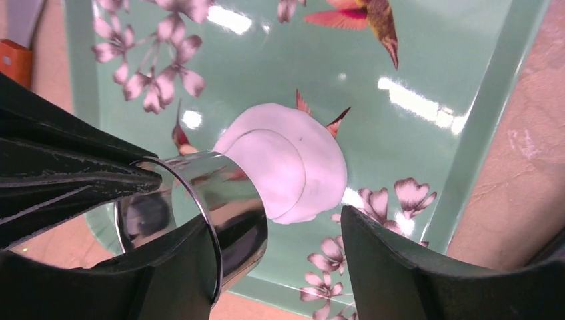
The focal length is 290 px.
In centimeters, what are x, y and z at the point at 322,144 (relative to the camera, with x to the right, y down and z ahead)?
(2.5, -1.4, 21.1)

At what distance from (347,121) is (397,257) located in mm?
142

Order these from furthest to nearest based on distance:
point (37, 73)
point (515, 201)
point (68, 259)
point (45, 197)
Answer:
point (68, 259)
point (37, 73)
point (515, 201)
point (45, 197)

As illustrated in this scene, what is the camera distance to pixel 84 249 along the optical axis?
0.313 meters

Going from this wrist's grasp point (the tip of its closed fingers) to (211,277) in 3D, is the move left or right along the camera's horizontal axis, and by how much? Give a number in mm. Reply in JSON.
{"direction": "left", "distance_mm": 30}

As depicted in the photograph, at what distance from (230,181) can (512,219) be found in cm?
20.3

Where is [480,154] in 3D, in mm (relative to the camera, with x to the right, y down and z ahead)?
(130, -7, 193)

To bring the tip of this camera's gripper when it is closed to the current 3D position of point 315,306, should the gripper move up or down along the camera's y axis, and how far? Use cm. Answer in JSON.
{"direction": "down", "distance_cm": 10.5}

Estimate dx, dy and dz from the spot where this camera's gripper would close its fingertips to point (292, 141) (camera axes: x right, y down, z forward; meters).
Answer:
(0.006, -0.043, 0.069)

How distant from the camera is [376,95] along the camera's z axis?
20.2cm

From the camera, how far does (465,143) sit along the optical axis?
197 mm

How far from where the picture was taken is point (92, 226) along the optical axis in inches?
11.04

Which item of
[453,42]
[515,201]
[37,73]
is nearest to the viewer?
[453,42]

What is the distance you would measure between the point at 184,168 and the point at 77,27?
0.186 meters

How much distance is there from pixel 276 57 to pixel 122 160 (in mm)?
127

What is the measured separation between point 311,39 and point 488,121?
0.428ft

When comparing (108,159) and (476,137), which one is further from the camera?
(476,137)

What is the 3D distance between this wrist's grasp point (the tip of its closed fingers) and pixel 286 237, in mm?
111

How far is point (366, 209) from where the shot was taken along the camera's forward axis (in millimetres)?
229

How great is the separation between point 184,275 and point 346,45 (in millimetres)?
174

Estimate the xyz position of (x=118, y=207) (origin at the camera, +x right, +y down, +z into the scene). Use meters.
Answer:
(-0.094, 0.024, 0.160)

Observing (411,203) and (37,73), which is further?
(37,73)

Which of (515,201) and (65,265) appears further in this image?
(65,265)

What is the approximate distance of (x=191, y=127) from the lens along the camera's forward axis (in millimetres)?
242

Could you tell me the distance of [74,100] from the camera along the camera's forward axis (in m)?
0.243

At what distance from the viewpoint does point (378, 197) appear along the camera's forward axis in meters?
0.224

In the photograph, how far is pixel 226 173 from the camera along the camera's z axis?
15.0 centimetres
